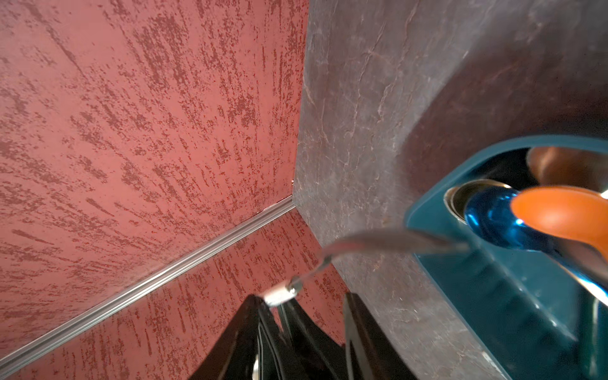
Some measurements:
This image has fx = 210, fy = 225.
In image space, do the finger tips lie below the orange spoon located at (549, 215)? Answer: Yes.
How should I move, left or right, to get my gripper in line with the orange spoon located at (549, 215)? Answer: Aligning the TCP with the orange spoon located at (549, 215) requires a shift to the right.
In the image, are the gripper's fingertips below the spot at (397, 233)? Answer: Yes.
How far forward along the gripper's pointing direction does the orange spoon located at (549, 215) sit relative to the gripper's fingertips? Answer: Along where the gripper points, the separation between its tips and the orange spoon located at (549, 215) is 0.045 m.
